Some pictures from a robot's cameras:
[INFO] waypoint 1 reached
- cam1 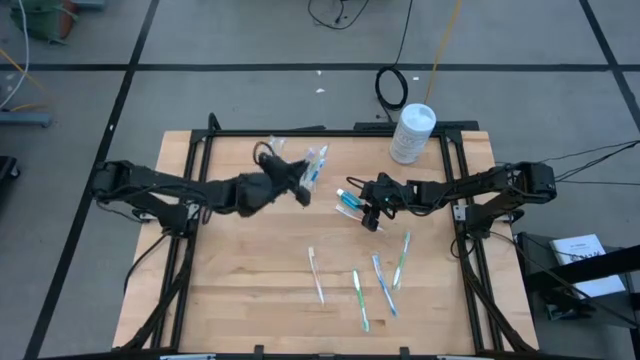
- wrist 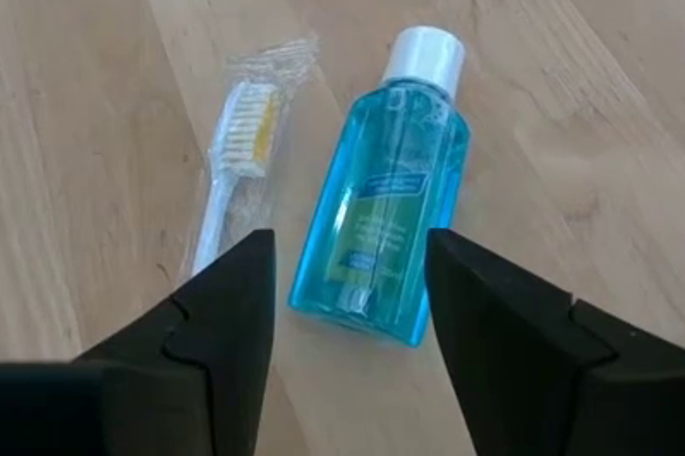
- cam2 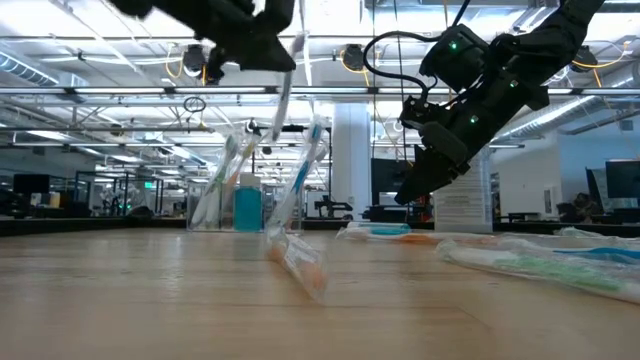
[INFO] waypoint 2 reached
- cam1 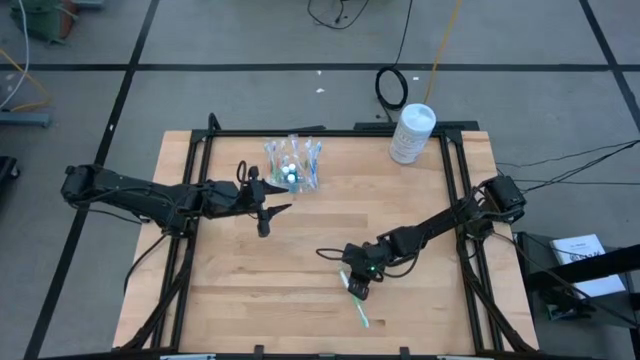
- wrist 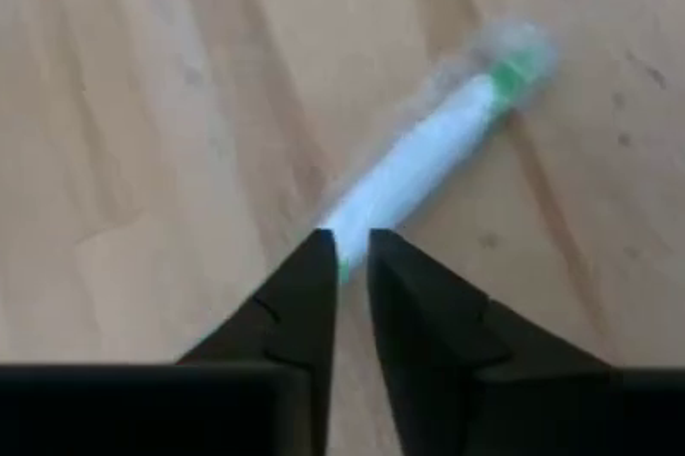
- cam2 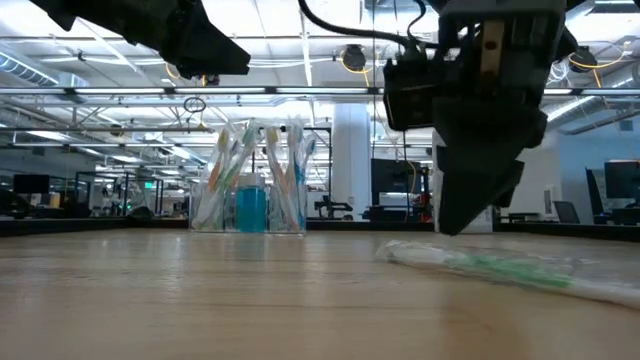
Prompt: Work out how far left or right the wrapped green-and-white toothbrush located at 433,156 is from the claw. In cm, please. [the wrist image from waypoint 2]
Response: Right by 1.9 centimeters

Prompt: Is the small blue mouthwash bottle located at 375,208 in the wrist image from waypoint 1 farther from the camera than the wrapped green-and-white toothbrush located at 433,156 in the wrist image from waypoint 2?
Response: Yes

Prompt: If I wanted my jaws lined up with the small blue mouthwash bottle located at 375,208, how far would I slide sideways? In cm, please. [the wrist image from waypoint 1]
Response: Right by 1.0 centimeters

